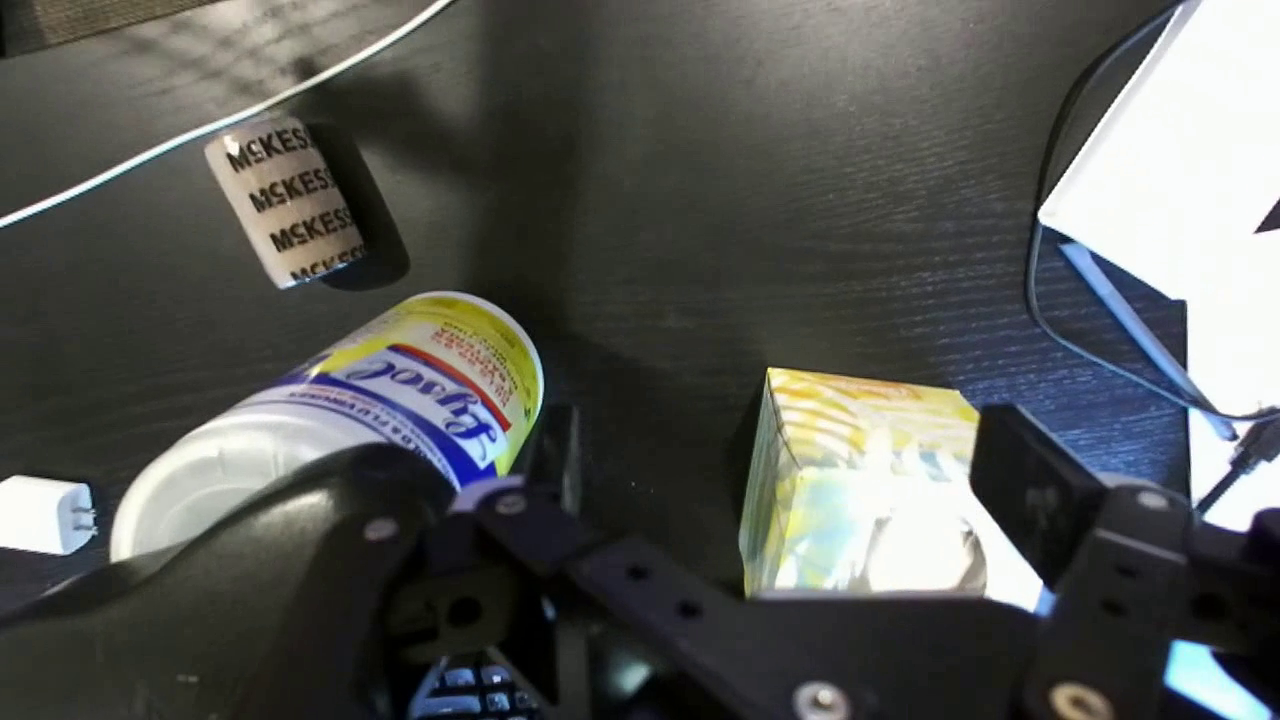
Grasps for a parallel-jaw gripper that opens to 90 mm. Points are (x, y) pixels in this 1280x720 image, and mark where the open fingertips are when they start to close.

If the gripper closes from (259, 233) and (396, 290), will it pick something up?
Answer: No

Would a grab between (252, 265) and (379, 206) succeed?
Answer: Yes

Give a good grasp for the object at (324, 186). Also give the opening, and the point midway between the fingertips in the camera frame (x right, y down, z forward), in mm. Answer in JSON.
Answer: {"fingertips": [[221, 208], [375, 192]], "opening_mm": 84, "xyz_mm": [-180, -84, 381]}

